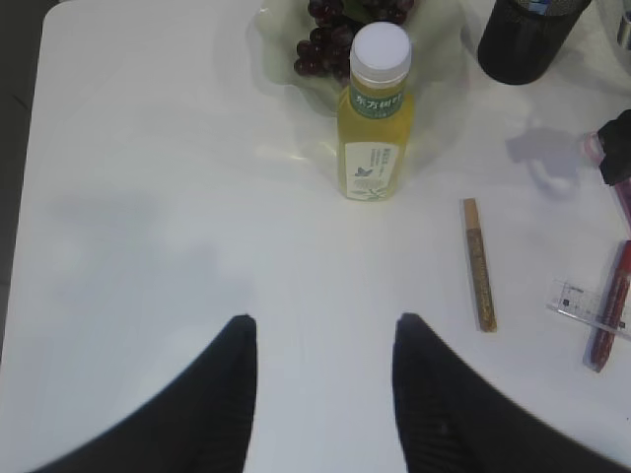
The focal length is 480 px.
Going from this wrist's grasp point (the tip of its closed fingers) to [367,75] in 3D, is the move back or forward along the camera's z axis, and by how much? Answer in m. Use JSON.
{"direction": "forward", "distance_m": 0.203}

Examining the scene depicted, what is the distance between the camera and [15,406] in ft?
1.466

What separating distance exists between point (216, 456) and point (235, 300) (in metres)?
0.395

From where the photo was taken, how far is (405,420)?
0.105 metres

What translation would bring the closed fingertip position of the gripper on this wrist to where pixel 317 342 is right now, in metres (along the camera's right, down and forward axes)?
(0.000, 0.082, 0.331)

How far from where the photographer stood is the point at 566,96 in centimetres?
52.8

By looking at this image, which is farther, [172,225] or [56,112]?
[56,112]

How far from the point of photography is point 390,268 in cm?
47.2

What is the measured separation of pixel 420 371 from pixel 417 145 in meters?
0.447

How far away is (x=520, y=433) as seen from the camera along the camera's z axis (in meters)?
0.071

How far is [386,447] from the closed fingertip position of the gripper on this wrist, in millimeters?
345

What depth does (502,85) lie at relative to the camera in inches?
21.12

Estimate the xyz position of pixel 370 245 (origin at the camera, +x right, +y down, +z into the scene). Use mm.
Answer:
(54, 26, 480)

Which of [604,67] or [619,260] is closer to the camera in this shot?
[619,260]

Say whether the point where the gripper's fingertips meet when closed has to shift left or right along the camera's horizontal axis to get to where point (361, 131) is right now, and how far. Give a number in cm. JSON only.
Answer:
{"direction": "right", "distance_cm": 3.3}

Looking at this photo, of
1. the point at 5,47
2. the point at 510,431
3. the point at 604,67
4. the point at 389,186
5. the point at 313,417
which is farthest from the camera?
the point at 5,47

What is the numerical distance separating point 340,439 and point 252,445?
0.077 metres

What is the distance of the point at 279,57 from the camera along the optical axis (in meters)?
0.514

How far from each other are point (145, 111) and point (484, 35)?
38.2 cm

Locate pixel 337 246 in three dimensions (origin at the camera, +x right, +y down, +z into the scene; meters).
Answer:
(0.022, 0.027, 0.482)

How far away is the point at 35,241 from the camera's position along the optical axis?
50.2cm

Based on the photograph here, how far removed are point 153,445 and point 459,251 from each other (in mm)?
438

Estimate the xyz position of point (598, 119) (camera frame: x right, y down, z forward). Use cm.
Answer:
(29.9, -10.6, 51.6)

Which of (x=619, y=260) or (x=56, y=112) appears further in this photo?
(x=56, y=112)

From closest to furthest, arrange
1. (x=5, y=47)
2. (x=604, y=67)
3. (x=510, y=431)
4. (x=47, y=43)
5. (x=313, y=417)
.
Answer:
(x=510, y=431) → (x=313, y=417) → (x=604, y=67) → (x=47, y=43) → (x=5, y=47)

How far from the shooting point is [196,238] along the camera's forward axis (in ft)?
1.618

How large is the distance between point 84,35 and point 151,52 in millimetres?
89
